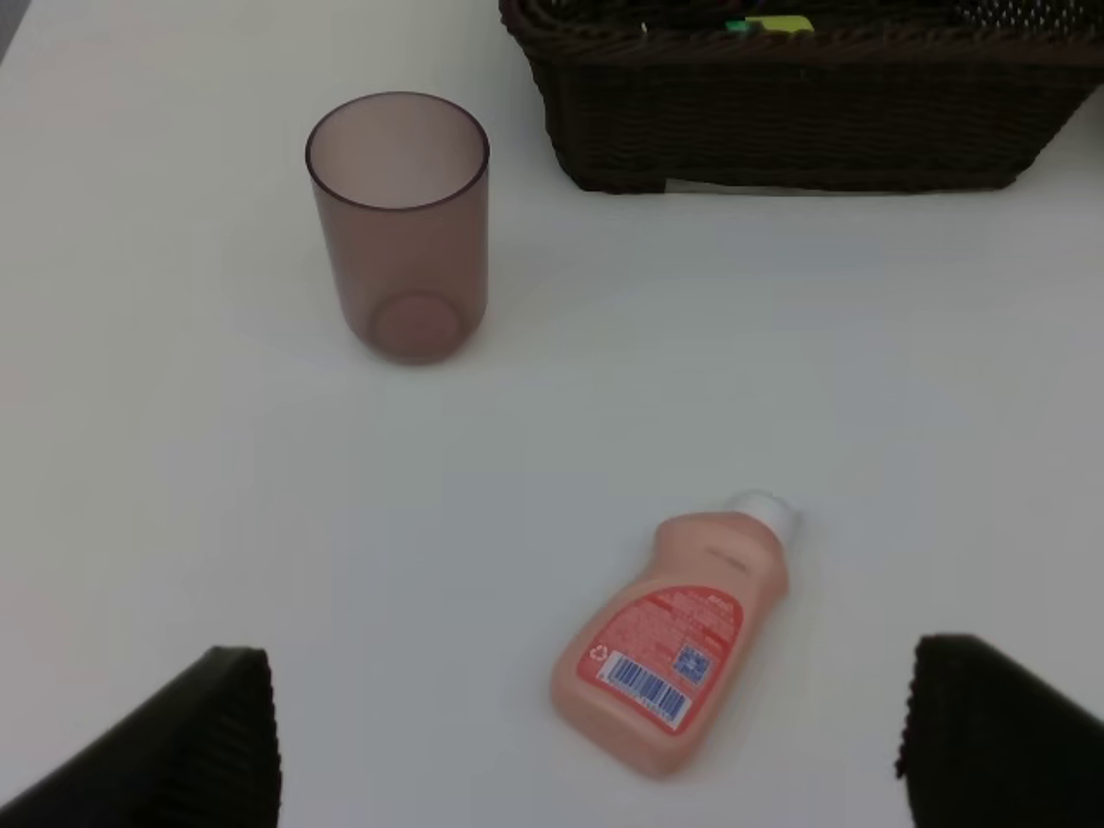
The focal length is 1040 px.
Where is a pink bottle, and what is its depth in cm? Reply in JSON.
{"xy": [642, 680], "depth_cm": 35.4}
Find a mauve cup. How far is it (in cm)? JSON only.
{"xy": [397, 159], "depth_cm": 43.8}
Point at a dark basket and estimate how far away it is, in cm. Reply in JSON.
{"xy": [909, 95], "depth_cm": 47.4}
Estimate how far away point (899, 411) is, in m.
0.463
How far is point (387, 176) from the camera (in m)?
0.442
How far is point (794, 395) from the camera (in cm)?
46.6
